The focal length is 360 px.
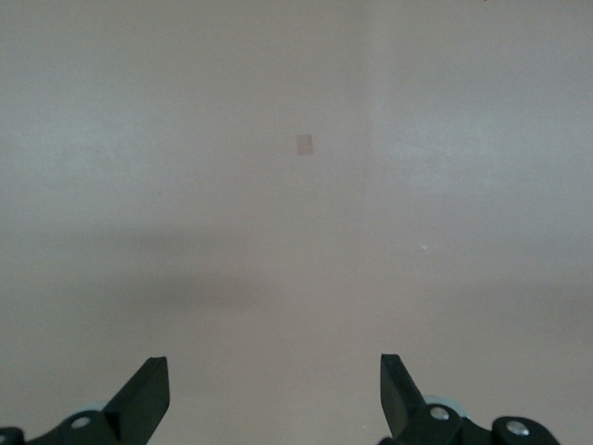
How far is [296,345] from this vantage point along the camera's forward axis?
0.583m

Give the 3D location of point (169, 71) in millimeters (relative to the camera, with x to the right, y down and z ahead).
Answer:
(-193, -229, 529)

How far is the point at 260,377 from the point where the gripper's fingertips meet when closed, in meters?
0.469

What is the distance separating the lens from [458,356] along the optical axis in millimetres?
583

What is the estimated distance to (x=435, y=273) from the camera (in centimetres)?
56.6

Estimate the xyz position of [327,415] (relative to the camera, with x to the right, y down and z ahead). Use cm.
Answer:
(4.7, 31.7, 59.9)

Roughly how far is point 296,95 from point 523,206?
1.278 feet

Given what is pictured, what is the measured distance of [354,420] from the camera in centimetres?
59.9

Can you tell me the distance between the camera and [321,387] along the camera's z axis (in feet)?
1.942

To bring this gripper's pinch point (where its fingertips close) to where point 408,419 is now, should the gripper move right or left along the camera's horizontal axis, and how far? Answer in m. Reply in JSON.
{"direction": "right", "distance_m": 0.045}

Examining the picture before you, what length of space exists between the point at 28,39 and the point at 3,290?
0.388 meters

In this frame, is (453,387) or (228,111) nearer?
(228,111)

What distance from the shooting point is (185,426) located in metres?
0.602

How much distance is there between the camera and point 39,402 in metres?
0.595

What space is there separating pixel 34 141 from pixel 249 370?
0.490 m

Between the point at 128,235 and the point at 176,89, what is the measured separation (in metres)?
0.237

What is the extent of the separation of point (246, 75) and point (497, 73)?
372 millimetres

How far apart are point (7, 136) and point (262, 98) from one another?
0.392m

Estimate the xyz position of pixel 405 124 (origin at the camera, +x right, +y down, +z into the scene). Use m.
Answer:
(0.159, -0.153, 0.537)

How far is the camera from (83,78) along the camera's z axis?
53.0cm

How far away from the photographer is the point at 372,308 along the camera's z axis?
574 millimetres

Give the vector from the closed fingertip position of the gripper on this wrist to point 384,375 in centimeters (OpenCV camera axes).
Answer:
(4.5, -0.2, -1.9)

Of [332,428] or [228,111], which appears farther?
[332,428]

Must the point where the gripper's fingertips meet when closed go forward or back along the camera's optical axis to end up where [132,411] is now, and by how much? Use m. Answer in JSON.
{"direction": "back", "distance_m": 0.045}

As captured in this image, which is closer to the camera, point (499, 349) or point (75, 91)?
point (75, 91)
